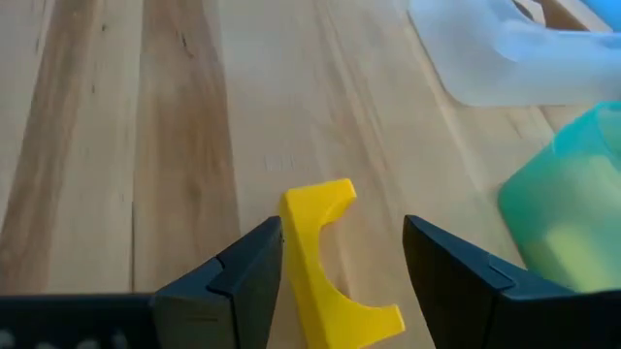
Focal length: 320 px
Prompt: Is the translucent green plastic bin at pixel [559, 198] less than 5 cm away from the gripper tips or not? Reply YES or NO.
Response: NO

Prompt: Do you know how far the fingertips are from the yellow arch block at pixel [343, 325] in cm? Digits only.
Response: 3.2

